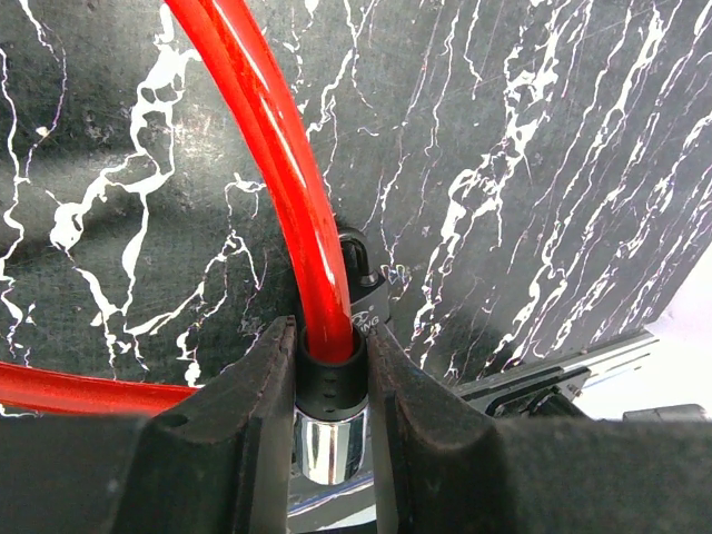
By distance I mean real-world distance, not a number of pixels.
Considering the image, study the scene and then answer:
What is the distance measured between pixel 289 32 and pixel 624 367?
754 mm

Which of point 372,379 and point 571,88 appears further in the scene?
point 571,88

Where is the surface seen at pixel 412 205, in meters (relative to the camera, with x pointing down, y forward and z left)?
(-0.036, 0.286, -0.033)

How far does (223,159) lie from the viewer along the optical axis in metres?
0.205

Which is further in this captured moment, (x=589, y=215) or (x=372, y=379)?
(x=589, y=215)

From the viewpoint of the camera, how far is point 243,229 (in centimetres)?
23.0

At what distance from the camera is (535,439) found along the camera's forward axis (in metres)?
0.033

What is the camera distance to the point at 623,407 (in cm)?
80.6

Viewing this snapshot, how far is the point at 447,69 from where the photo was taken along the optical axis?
247 mm

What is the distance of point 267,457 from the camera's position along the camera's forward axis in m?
0.082

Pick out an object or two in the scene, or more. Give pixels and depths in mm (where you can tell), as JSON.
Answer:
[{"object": "worktop", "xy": [566, 167], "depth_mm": 357}, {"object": "black collar", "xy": [330, 378], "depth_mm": 122}, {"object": "red cable", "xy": [266, 134]}]

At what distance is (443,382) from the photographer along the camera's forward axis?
438 millimetres

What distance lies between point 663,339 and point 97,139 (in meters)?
0.819

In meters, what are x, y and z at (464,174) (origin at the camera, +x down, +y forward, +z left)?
(-0.057, 0.298, -0.066)

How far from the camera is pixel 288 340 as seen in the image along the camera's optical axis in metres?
0.121

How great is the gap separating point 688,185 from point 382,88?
0.427 m

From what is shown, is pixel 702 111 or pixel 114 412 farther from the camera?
pixel 702 111

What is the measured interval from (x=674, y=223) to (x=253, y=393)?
591 mm
